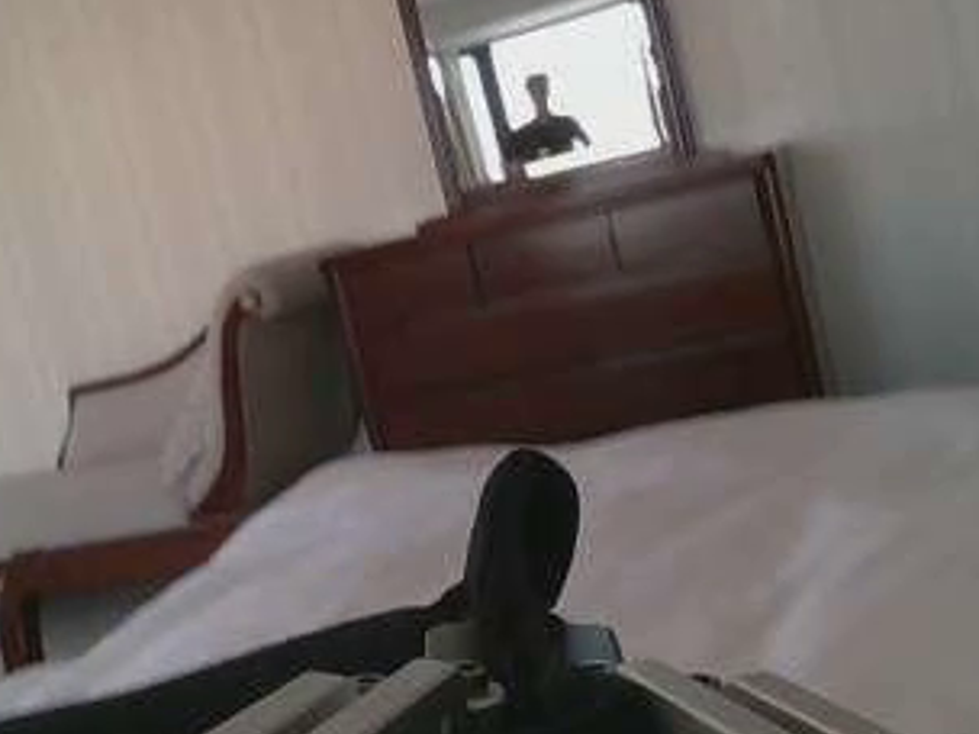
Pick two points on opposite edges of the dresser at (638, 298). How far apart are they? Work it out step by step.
Physical size: about 113.8 cm
Edge pixels: (351, 352), (801, 268)
Size in pixels = sqrt((801 - 351)^2 + (352 - 268)^2) = 458 px
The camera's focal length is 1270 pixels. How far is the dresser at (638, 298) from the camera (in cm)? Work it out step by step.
Distance from the camera = focal length * physical size / size in pixels = 1270 * 113.8 / 458 = 315.6 cm
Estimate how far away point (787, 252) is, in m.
2.89
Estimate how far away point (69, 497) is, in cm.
351.8
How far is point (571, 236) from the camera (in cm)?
303.0
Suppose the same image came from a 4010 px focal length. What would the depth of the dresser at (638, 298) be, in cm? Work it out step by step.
Distance from the camera = focal length * physical size / size in pixels = 4010 * 113.8 / 458 = 996.4 cm
